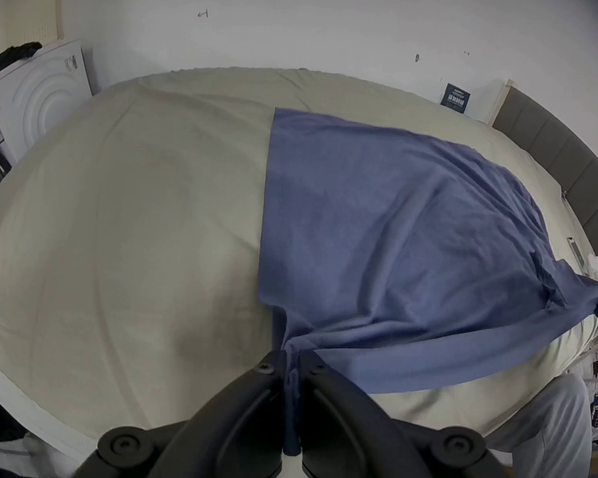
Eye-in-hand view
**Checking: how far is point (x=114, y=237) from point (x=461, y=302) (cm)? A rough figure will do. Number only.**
38

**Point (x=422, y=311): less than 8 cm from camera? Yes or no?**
No

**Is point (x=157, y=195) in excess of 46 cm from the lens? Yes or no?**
No

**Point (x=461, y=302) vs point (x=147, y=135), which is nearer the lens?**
point (x=461, y=302)

